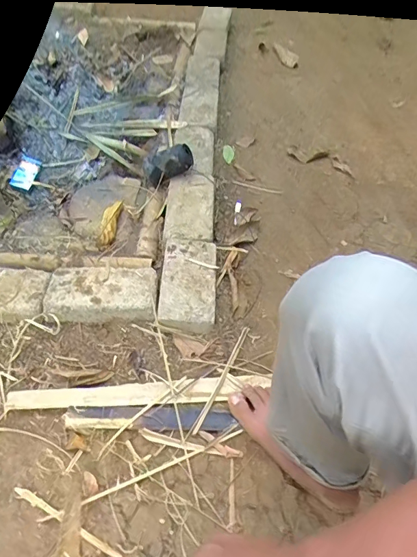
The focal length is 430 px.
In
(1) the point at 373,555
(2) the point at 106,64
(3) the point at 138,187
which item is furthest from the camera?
(2) the point at 106,64

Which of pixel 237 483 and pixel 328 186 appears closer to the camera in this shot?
pixel 237 483

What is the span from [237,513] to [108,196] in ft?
2.44

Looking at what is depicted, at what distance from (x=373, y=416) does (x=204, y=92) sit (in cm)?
130.5

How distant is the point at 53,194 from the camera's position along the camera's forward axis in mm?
1203

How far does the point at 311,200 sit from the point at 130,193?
1.547 ft

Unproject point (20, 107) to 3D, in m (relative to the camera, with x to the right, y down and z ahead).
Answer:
(-0.592, -0.536, 1.353)

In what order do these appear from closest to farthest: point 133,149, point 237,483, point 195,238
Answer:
point 237,483
point 195,238
point 133,149

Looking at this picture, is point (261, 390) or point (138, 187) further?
point (138, 187)

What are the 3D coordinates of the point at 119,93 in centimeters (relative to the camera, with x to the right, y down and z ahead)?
(-32.2, -66.9, 155.4)

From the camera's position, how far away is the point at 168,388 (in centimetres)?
75.1

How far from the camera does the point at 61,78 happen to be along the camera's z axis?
1.53m

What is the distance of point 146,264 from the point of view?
0.92 metres

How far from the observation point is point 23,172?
1.22m

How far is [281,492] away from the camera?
0.67 m

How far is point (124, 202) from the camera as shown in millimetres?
1039

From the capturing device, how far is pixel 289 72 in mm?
1726

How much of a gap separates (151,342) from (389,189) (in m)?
0.77

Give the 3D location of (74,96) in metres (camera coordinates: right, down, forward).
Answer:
(-0.453, -0.616, 1.459)

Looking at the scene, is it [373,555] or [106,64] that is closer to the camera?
[373,555]

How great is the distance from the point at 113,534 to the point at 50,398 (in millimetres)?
242

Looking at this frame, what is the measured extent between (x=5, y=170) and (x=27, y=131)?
0.16 m

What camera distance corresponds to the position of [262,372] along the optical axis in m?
0.78
